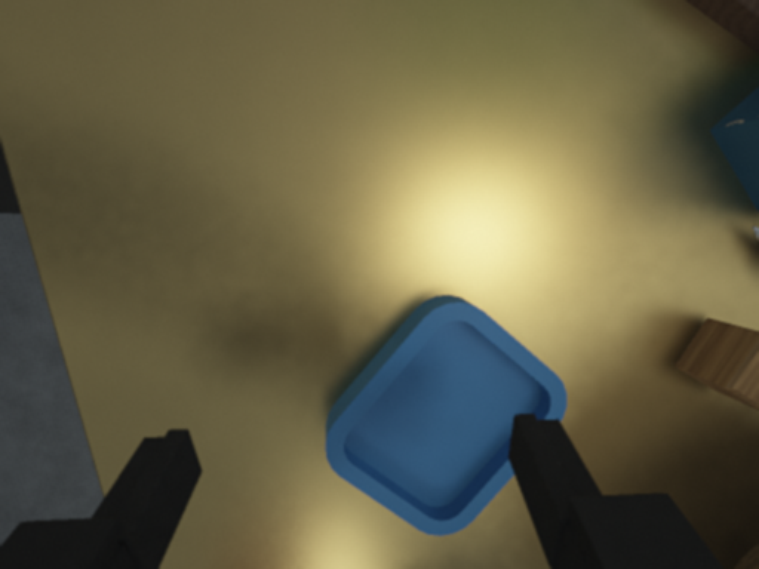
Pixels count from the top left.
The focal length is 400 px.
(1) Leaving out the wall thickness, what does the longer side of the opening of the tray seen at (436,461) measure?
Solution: Around 7.4 cm
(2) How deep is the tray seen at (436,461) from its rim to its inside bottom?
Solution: Around 0.8 cm
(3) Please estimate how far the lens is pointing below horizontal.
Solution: Around 78°
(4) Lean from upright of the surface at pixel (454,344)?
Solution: Around 90°
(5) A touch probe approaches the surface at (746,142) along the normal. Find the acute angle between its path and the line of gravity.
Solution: Around 90°
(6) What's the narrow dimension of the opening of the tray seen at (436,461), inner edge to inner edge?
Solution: Around 6.3 cm
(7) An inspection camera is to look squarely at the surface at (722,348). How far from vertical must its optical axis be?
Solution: Around 90°
